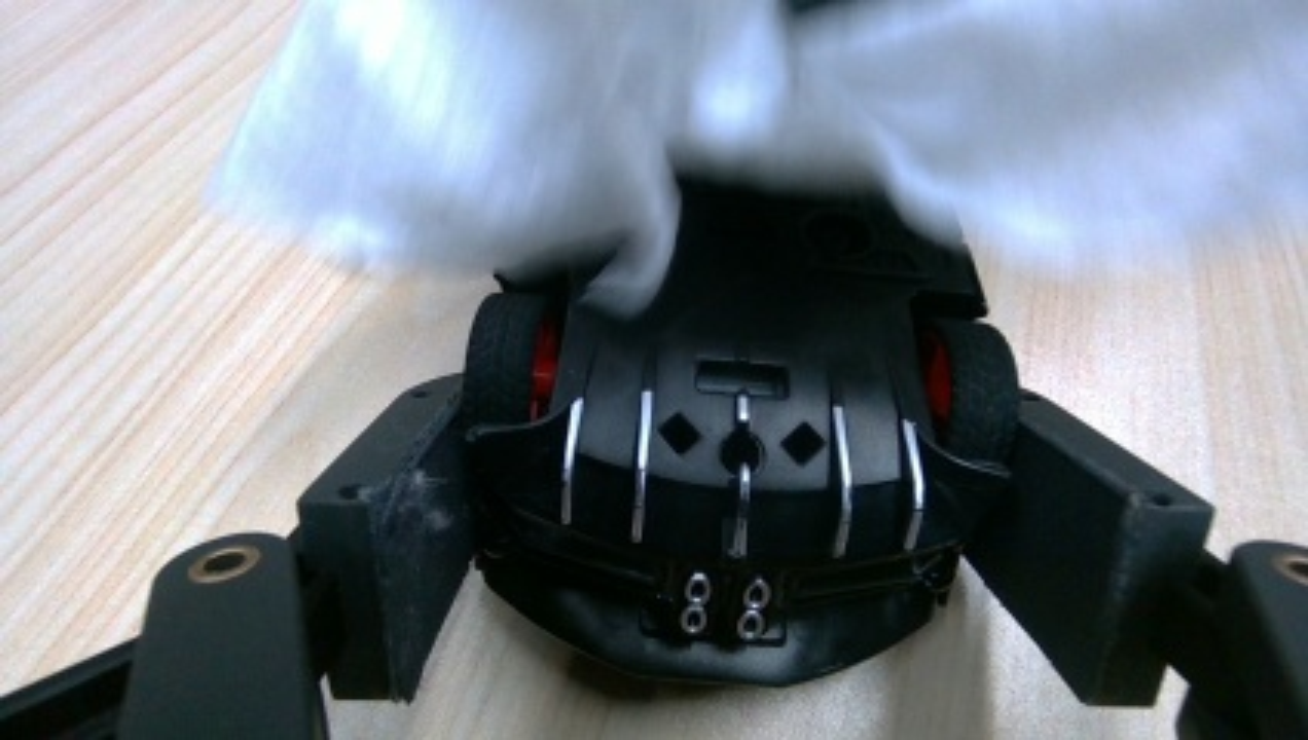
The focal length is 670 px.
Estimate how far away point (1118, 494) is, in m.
0.063
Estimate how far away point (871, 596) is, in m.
0.079
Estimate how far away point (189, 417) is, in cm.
12.8
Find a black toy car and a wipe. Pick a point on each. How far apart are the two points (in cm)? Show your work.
Black toy car: pixel (741, 473), depth: about 7.0 cm
Wipe: pixel (470, 137), depth: about 7.3 cm
Gap in the image plane: about 4.7 cm
Depth gap = 7.3 - 7.0 = 0.3 cm
Straight-line distance = sqrt(gap in the image plane^2 + depth gap^2) = sqrt(4.7^2 + 0.3^2) = 4.7 cm
